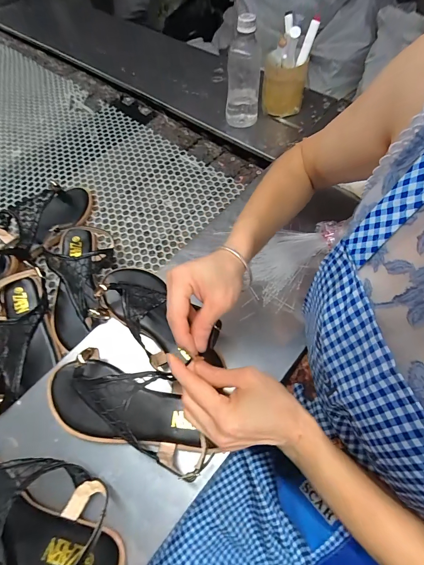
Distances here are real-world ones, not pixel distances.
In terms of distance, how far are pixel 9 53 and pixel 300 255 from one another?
3.338 feet

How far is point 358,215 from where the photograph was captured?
246 mm

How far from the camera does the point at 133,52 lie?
2.588 feet

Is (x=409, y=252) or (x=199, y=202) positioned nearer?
(x=409, y=252)

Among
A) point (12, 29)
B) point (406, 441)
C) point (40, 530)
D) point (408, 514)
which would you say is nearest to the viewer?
point (406, 441)

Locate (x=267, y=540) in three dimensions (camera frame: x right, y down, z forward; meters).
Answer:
(0.081, 0.375, 0.430)

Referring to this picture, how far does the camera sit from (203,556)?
1.376 ft

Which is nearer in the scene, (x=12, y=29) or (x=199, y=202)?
(x=199, y=202)

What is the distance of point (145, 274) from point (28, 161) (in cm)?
42.8

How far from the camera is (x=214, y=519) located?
16.83 inches

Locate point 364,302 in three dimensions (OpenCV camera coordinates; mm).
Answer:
(112, 15, 218)

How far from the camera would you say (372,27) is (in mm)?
1539

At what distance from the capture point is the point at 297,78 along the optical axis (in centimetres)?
56.9

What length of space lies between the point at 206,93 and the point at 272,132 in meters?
0.21

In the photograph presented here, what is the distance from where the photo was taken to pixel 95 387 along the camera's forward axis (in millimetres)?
325

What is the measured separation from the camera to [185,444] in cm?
33.4

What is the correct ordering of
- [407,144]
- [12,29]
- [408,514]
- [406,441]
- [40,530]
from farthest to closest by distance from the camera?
[12,29] > [40,530] > [408,514] > [407,144] > [406,441]

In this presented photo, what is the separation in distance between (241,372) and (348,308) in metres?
0.11

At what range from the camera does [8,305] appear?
18.07 inches

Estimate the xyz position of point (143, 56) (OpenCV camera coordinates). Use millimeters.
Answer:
(-180, -596, 783)

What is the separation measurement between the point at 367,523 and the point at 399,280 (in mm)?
208

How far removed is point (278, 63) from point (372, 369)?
587 millimetres
